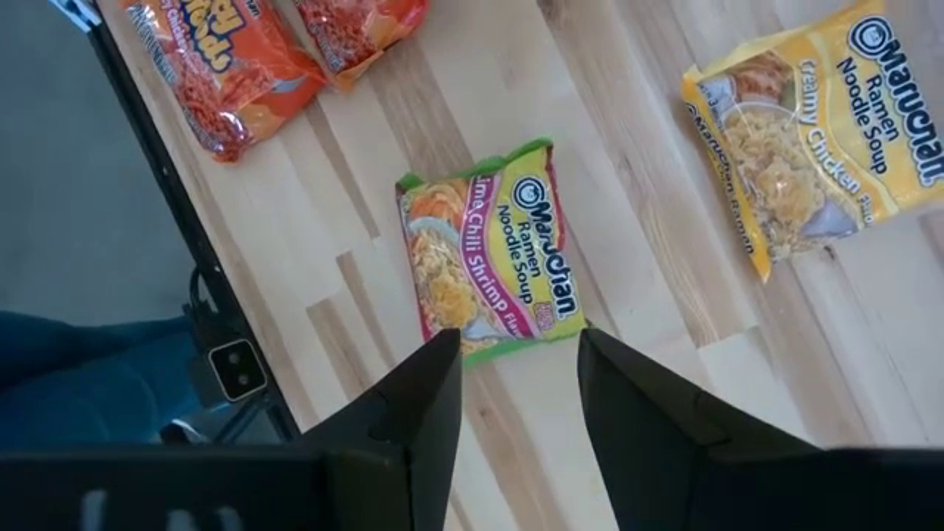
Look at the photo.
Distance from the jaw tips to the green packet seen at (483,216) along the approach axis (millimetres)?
212 mm
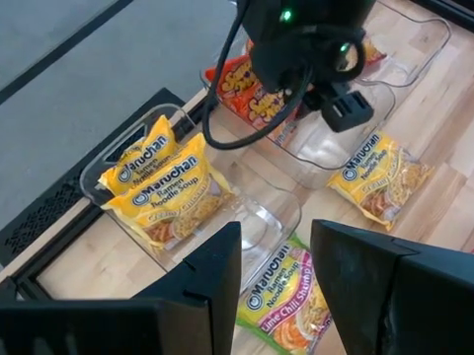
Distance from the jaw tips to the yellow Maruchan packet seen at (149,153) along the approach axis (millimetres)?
319 mm
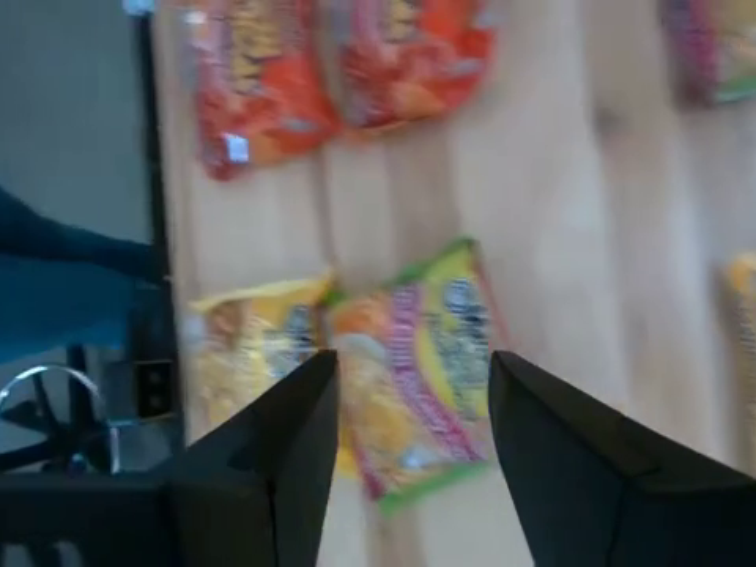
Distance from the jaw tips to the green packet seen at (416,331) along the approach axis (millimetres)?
180 mm
